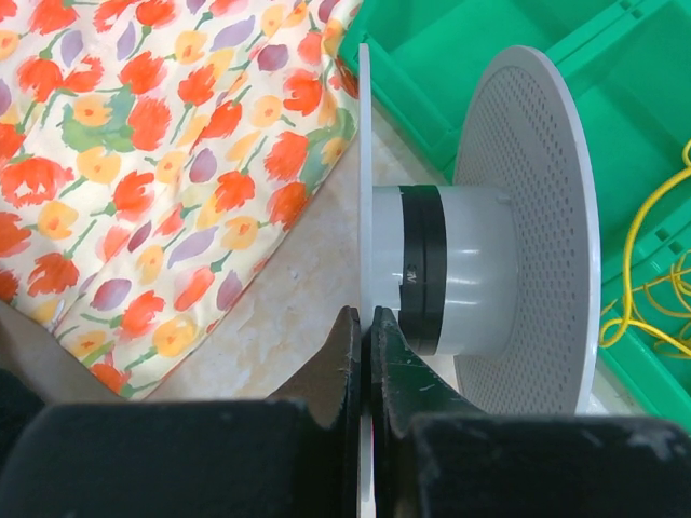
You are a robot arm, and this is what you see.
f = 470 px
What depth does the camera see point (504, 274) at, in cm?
The depth is 17.5 cm.
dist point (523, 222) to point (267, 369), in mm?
About 222 mm apart.
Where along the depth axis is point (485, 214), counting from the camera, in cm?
Maybe 18.3 cm.
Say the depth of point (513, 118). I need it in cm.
About 17.3 cm.
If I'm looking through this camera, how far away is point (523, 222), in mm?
I'd estimate 168 mm.
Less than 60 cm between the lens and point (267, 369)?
Yes
